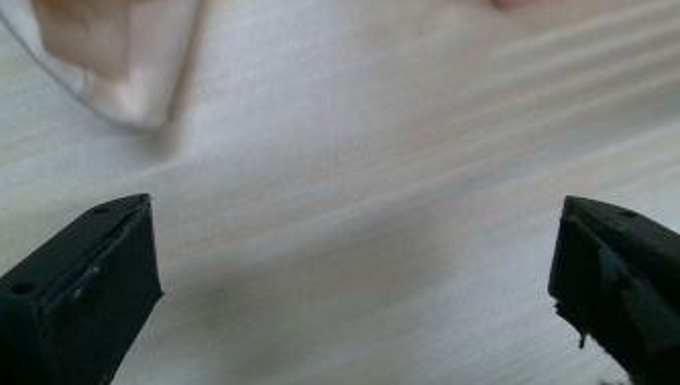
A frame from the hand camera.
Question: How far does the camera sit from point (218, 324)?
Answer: Around 0.120 m.

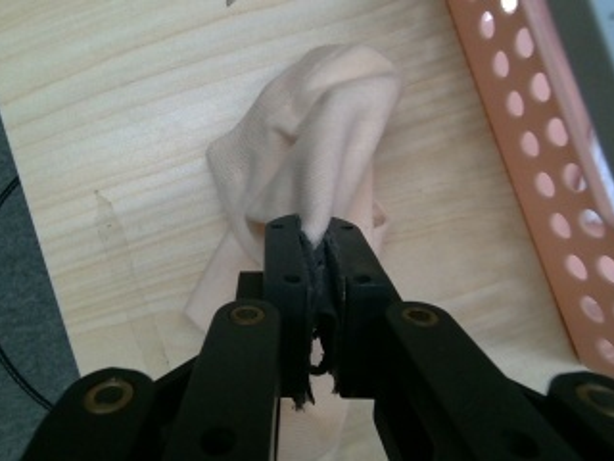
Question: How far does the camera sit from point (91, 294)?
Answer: Around 0.165 m.

